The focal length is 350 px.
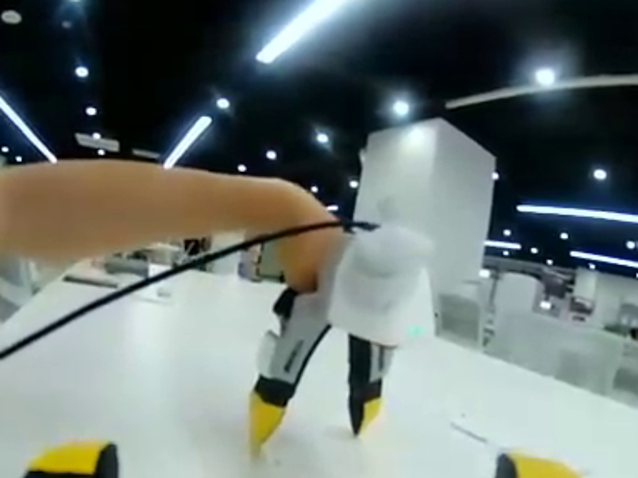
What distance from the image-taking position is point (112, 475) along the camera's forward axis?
0.076 meters

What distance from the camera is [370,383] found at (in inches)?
12.10

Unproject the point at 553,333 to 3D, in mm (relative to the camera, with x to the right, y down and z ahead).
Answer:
(785, 282, 947)

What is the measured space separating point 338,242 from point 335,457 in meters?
0.192

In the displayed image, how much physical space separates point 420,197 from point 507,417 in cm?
254.1

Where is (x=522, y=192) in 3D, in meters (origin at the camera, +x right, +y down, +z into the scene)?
(2.791, -0.725, 4.261)

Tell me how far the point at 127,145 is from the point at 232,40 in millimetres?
2995

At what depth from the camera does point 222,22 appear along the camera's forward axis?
239.9cm

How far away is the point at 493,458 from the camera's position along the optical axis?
0.990ft

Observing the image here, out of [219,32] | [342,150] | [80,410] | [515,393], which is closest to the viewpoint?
[80,410]

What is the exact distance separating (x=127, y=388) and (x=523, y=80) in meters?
3.142

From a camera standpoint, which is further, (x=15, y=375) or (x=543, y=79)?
(x=543, y=79)

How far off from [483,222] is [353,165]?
2163mm

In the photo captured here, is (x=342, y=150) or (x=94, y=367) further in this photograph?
(x=342, y=150)

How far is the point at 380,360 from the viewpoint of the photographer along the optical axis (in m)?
0.308

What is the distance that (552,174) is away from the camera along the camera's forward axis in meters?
3.544

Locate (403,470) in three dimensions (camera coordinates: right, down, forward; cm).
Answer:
(8.2, 20.8, 26.4)

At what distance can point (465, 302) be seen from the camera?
247.8 cm

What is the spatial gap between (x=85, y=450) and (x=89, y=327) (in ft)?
1.540

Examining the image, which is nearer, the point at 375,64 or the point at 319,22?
the point at 319,22

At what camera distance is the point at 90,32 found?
2.345m

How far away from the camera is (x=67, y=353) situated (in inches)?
12.88

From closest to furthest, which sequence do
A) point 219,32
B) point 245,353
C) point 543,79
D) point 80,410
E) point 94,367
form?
point 80,410 → point 94,367 → point 245,353 → point 543,79 → point 219,32
